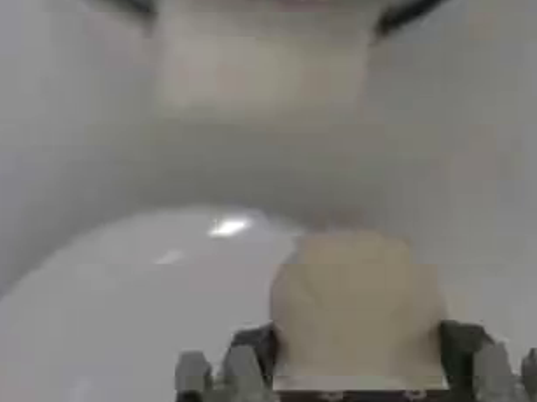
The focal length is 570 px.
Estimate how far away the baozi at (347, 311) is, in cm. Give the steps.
True size ≈ 6.1 cm
Edge pixels: (270, 311), (445, 311)
Apparent size = 445 - 270 = 175 px
Depth = focal length × true size / apparent size = 570 × 6.1 / 175 = 19.9 cm
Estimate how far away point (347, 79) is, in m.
0.228
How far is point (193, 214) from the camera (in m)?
0.374
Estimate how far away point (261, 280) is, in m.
0.397
